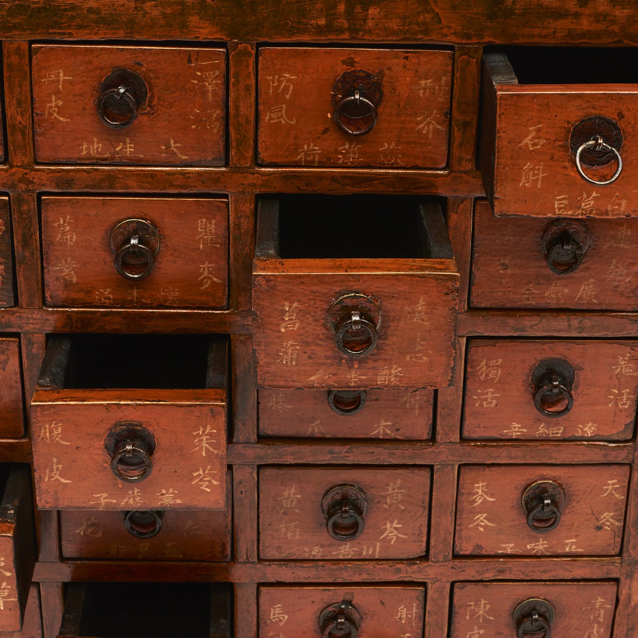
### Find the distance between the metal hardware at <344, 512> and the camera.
44.4 in.

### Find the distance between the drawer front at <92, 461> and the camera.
40.4 in.

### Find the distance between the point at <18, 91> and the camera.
40.8 in.

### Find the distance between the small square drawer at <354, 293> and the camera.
38.8 in.

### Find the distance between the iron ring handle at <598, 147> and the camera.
38.1 in.

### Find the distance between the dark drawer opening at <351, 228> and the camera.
47.9 in.

